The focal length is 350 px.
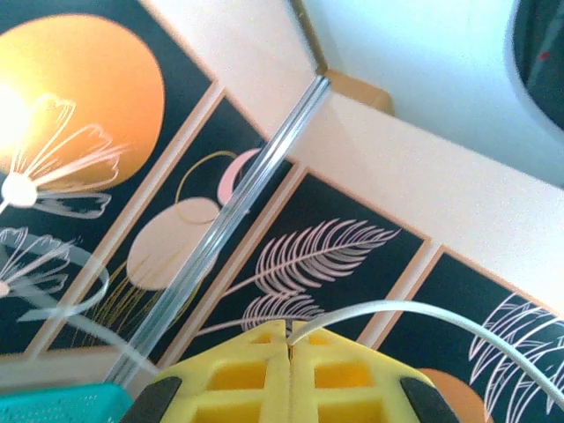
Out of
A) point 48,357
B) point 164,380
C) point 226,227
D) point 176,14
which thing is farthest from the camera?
point 226,227

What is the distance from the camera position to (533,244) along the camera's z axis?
62.5 centimetres

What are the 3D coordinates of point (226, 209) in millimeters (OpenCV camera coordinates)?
(-134, -10, 865)

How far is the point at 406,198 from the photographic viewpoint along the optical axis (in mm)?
735

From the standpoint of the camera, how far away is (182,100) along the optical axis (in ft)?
2.005

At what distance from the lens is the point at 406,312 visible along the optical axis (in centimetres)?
68.1

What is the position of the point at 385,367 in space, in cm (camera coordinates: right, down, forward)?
(2.0, 3.0, 6.7)

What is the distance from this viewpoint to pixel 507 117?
228.1 centimetres

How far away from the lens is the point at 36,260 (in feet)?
1.828

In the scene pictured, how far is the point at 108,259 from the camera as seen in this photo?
673 mm

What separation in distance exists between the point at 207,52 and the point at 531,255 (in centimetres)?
67.8

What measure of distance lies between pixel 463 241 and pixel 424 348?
219mm

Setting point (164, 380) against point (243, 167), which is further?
point (243, 167)

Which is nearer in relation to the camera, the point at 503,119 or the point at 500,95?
the point at 500,95

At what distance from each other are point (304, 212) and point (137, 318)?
0.475 metres

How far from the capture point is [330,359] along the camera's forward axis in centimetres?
7.1

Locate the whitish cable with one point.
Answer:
(423, 310)

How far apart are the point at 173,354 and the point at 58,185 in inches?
20.33
